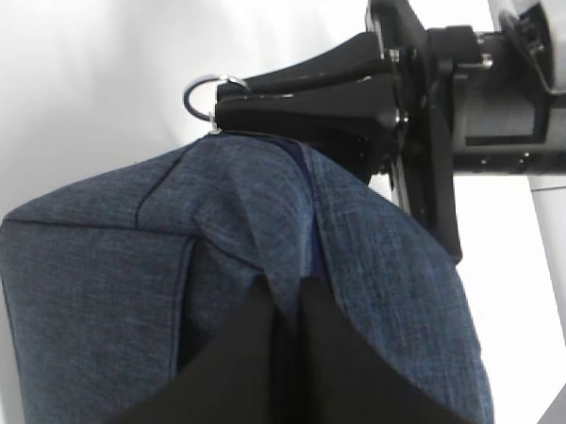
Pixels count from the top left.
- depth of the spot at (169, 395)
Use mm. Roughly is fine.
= 67
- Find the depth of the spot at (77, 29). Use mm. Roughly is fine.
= 317
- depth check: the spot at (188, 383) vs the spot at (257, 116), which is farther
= spot at (257, 116)
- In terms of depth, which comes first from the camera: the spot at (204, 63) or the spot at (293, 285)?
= spot at (293, 285)
